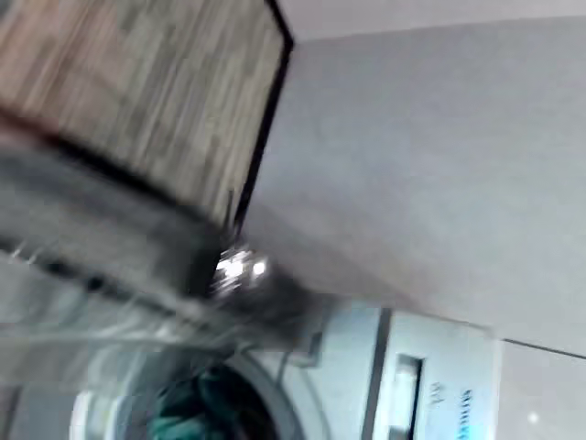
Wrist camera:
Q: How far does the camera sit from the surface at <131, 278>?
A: 10.8 centimetres.
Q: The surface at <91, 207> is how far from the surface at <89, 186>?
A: 1.0 centimetres.
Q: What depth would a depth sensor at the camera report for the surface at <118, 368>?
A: 14.6 centimetres.
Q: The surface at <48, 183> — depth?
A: 9.2 centimetres.
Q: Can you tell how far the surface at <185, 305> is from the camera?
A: 12.7 centimetres.
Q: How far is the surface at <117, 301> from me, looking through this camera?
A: 12.3 centimetres.
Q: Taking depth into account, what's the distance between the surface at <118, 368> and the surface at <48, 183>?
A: 10.6 centimetres.
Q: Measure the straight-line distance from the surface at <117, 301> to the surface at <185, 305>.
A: 2.9 centimetres.
